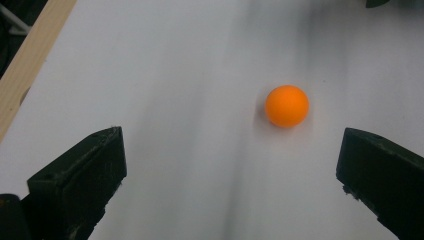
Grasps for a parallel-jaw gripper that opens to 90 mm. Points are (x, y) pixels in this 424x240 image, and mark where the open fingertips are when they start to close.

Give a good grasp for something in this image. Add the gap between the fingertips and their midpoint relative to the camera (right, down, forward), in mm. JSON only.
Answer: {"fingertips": [[254, 104], [315, 123]], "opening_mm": 61, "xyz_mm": [72, -6, 218]}

